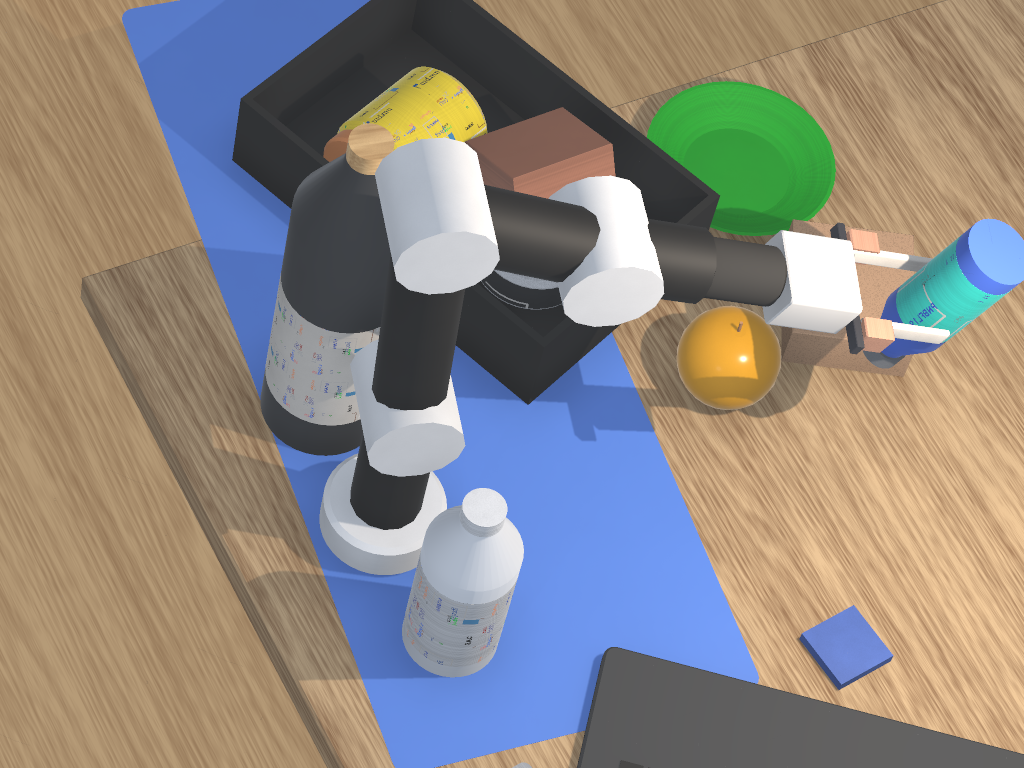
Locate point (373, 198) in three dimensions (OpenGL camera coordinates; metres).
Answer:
(-0.090, 0.121, -2.298)

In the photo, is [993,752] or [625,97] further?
[625,97]

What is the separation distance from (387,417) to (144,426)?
1049mm

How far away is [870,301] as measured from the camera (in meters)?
2.61

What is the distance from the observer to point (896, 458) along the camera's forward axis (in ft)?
8.48

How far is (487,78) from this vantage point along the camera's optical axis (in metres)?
2.71

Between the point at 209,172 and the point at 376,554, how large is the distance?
36.6cm

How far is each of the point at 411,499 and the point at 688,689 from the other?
23.3cm

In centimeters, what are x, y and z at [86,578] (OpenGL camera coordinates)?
(-39.1, -17.9, -323.3)

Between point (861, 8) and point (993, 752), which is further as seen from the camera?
point (861, 8)

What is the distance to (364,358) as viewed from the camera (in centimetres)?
235.2

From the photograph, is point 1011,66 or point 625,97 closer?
point 1011,66

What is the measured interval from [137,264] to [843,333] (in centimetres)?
52.1

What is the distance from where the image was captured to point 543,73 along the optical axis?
265.1cm

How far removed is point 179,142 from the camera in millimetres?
2646

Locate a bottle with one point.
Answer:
(954,287)

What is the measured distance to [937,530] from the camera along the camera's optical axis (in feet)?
8.38

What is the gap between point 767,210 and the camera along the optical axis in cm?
268.9
